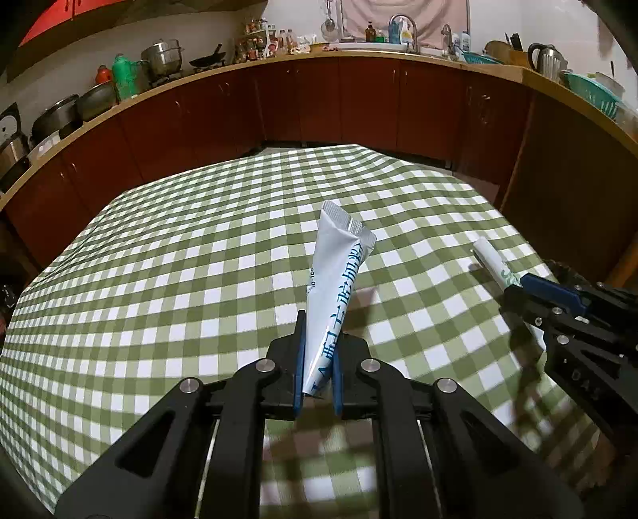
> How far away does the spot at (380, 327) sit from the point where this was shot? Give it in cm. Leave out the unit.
15.0
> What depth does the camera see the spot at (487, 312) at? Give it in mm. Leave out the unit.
140
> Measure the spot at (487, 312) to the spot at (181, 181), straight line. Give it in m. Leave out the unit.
0.455
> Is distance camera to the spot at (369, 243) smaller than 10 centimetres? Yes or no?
no
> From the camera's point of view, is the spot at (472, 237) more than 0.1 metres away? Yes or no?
yes
